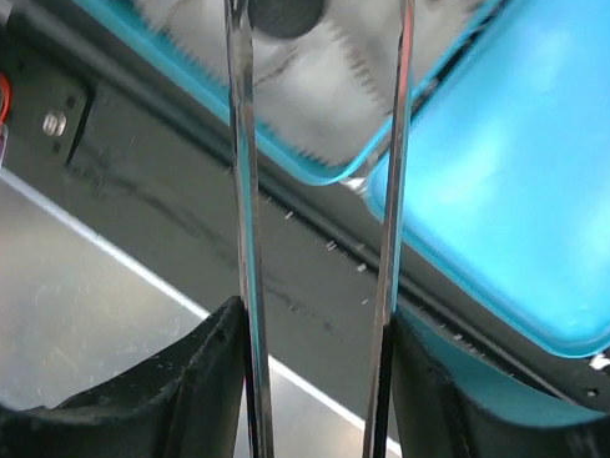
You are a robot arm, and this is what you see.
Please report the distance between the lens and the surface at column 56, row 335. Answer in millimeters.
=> About 467 mm.
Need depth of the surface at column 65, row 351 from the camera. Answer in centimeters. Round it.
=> About 48 cm.
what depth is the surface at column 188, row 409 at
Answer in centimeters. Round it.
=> About 8 cm.
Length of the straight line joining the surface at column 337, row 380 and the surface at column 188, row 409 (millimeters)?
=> About 325 mm.
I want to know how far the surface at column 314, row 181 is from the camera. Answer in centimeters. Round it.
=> About 26 cm.
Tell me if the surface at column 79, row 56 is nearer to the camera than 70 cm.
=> Yes.
